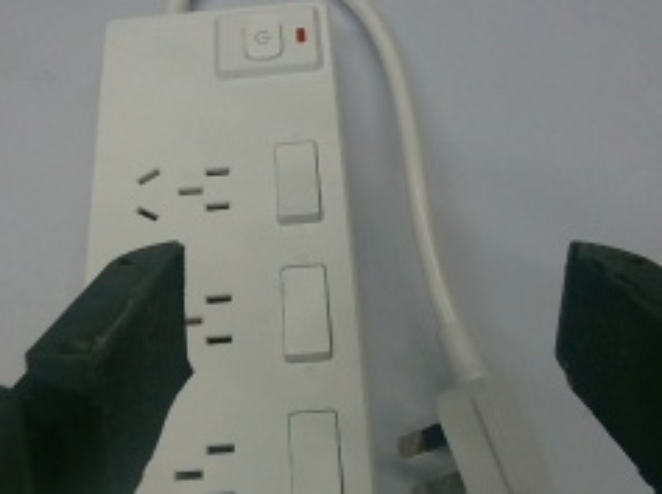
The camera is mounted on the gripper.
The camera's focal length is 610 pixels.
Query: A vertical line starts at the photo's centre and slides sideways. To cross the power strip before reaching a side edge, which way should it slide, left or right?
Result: left
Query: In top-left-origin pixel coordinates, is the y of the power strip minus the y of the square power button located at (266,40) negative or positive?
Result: positive
